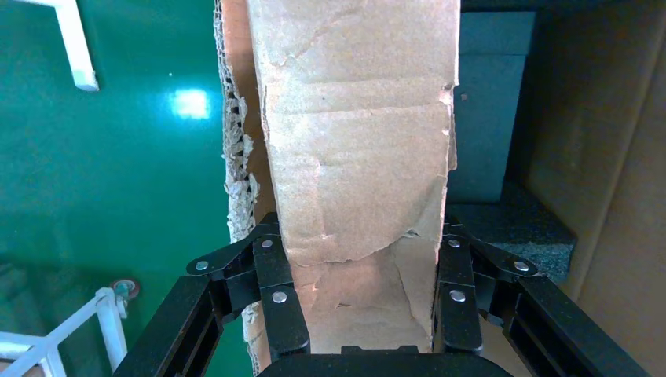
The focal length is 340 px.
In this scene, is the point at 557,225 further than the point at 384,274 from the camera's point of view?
Yes

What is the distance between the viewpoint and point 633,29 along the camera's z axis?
0.904ft

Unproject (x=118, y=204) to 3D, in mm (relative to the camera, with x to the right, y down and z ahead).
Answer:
(-784, 44, 1238)

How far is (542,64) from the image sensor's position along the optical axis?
389 millimetres

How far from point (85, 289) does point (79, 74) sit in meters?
0.941

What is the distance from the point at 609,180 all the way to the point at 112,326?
1489mm

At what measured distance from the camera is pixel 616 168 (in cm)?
28.8

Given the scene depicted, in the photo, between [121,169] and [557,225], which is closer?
[557,225]

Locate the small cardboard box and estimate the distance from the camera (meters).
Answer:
(358, 156), 0.108 meters

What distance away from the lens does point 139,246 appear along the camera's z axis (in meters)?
1.314

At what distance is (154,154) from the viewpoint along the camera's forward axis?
1118mm

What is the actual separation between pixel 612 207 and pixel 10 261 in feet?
6.664

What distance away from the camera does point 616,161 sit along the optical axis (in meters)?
0.290

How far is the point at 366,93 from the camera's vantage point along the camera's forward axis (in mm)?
100

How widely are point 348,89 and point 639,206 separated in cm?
28.9

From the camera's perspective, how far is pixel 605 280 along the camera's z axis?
29.8cm

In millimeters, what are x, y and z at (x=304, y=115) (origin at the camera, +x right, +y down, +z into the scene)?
(-9, -23, 103)

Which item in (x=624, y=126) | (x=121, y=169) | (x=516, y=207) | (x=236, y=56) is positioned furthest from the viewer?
(x=121, y=169)
